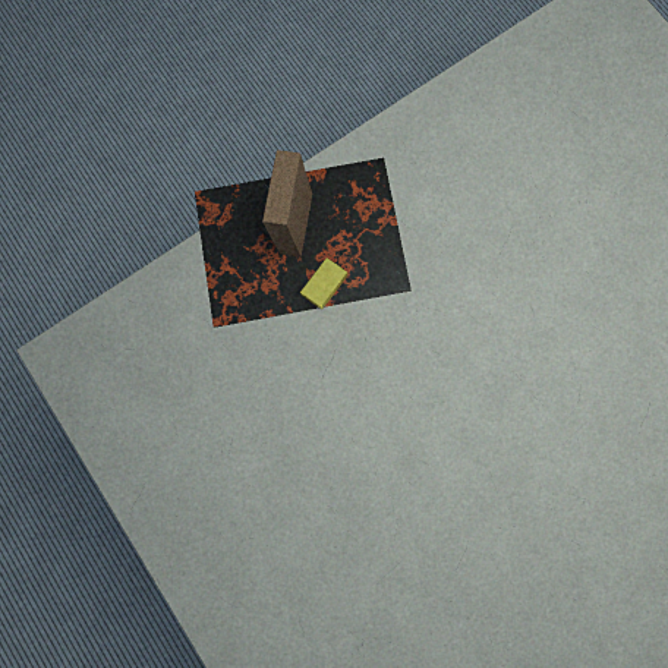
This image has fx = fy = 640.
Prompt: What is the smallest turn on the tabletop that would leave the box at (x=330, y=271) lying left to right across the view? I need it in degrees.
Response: 54

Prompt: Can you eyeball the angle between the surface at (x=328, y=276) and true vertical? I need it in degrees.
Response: 90

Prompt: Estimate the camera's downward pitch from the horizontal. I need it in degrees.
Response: 79

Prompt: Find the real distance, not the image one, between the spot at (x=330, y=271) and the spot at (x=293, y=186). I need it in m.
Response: 0.151

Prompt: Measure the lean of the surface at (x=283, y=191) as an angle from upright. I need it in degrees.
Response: 89

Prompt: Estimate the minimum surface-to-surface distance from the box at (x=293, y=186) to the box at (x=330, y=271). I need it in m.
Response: 0.036

